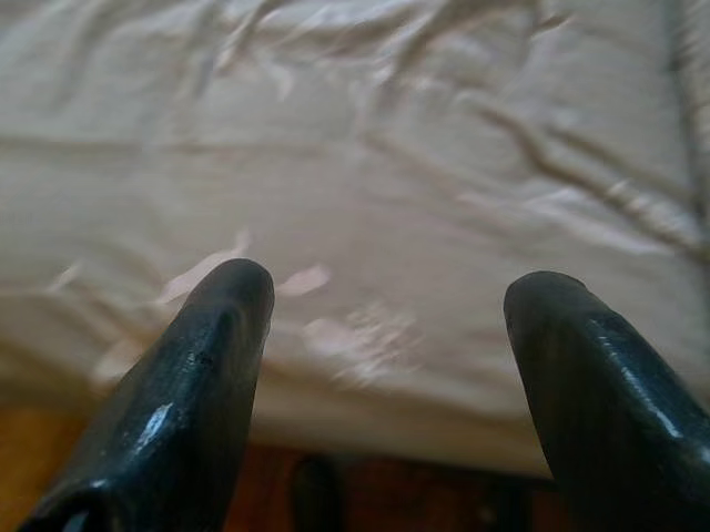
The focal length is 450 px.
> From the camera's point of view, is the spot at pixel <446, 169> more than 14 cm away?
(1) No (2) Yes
(2)
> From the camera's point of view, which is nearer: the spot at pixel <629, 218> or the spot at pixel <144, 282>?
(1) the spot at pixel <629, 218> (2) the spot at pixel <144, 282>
(2)
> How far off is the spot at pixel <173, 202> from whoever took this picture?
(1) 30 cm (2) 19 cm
(1)
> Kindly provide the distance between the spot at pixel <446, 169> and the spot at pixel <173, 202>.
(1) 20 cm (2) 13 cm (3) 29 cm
(1)
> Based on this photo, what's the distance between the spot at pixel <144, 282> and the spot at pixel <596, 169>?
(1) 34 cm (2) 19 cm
(1)
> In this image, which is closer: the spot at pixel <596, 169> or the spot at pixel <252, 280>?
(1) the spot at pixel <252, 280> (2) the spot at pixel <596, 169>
(1)
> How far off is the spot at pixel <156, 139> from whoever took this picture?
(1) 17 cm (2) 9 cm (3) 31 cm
(3)
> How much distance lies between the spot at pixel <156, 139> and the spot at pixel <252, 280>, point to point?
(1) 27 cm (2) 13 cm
(1)
